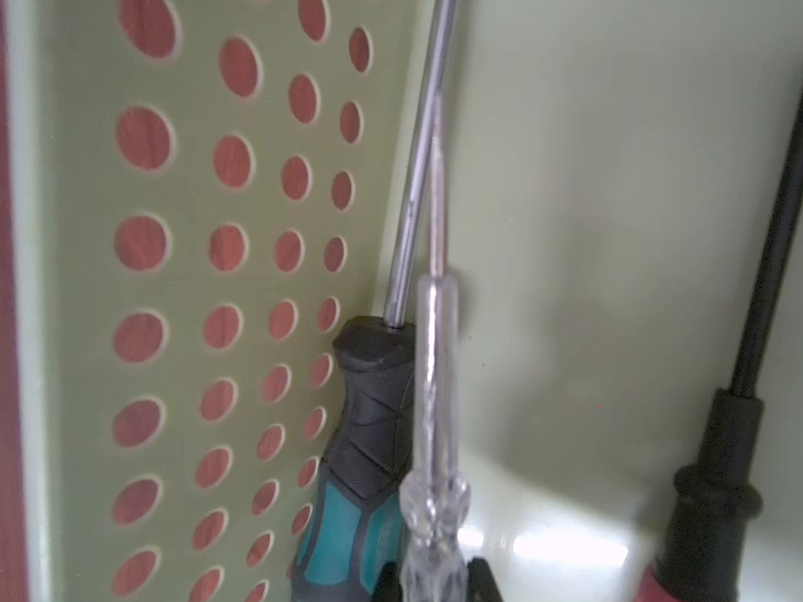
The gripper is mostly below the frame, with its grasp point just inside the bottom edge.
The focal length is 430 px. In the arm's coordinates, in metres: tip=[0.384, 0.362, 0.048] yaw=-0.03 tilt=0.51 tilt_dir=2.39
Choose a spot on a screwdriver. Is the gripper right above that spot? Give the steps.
Screwdriver: at (354, 534)
Where the gripper would land: (445, 589)
Error right in the image: about -0.027 m
Error up in the image: about 0.004 m
Image right, in the arm's axes = (cos(yaw), sin(yaw)) = (cos(-0.03), sin(-0.03)) = (1.000, -0.030)
Image up, in the arm's axes = (-sin(yaw), cos(yaw)) = (0.030, 1.000)
Move = error right * image right + error up * image up = -0.027 * (1.000, -0.030) + 0.004 * (0.030, 1.000) = (-0.027, 0.005) m
New position = tip + move = (0.384, 0.362) + (-0.027, 0.005) = (0.357, 0.367) m
Length of the move = sqrt((-0.027)^2 + 0.005^2) = 0.027 m
Lined up (within 0.02 m)? 0.027 >= 0.02, so no
